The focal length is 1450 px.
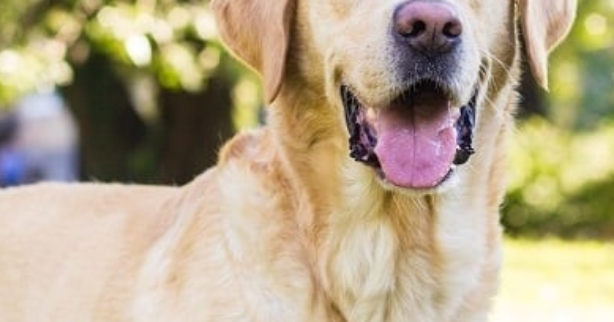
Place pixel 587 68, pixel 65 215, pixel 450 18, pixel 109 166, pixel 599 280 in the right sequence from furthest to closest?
pixel 587 68 → pixel 109 166 → pixel 599 280 → pixel 65 215 → pixel 450 18

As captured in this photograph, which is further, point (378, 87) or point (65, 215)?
point (65, 215)

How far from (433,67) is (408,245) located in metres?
0.46

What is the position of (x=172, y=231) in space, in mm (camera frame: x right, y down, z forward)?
(-336, 176, 3652)

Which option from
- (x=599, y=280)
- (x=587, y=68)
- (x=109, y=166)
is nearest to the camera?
(x=599, y=280)

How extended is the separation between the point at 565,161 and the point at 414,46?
57.5 feet

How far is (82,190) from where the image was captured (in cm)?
409

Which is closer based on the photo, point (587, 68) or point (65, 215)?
point (65, 215)

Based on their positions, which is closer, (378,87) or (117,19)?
(378,87)

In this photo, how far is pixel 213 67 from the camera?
43.5ft

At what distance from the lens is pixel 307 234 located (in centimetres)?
337

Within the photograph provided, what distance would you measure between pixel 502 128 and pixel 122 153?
1385cm

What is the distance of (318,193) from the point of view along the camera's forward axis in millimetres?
3383

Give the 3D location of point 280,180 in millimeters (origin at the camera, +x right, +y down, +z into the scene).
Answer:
(-64, 47, 3457)

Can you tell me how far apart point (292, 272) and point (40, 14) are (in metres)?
10.6

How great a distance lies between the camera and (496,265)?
11.7 ft

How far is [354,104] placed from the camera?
11.0 feet

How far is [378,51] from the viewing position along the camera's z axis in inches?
127

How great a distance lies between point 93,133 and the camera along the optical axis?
17.2 meters

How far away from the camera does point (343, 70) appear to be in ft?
10.9

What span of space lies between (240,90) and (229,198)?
18.7 m

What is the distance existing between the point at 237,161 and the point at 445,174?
0.59 m

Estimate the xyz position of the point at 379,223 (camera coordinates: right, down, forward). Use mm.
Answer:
(170, 146, 3390)
